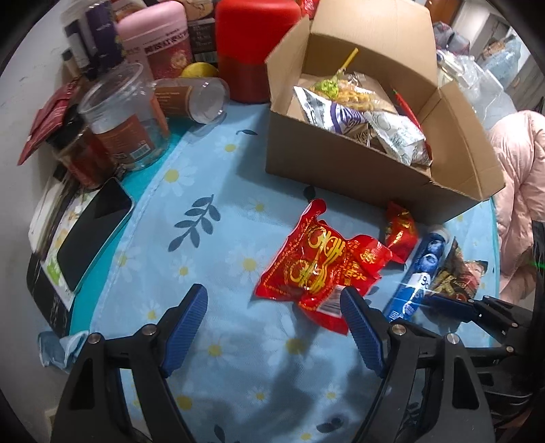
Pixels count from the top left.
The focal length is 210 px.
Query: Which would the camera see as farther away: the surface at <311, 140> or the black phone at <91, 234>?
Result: My answer is the black phone at <91, 234>.
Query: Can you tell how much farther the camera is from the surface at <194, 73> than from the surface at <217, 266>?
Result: The gap is 36 millimetres.
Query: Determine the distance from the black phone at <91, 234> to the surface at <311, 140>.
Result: My estimate is 252 millimetres.
